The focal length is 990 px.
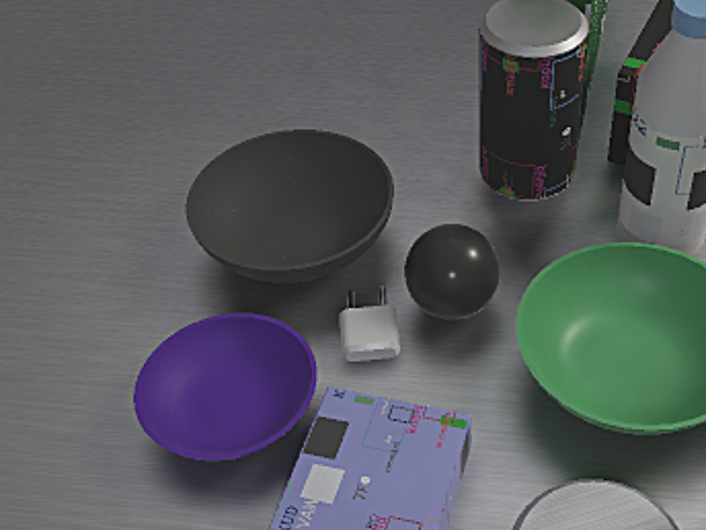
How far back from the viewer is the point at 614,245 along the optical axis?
0.577 meters

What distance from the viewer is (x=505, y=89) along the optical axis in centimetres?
60.0

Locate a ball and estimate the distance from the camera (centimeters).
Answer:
(452, 272), 55.7 centimeters

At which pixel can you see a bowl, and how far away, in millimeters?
(290,204), 675 millimeters

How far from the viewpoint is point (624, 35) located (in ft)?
2.576

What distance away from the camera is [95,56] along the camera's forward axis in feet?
2.697

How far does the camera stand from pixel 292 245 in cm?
64.8

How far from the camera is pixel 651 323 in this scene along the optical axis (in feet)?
1.885

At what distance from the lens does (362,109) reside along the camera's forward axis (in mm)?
746

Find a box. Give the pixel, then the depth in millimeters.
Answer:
(374, 487), 490 millimeters
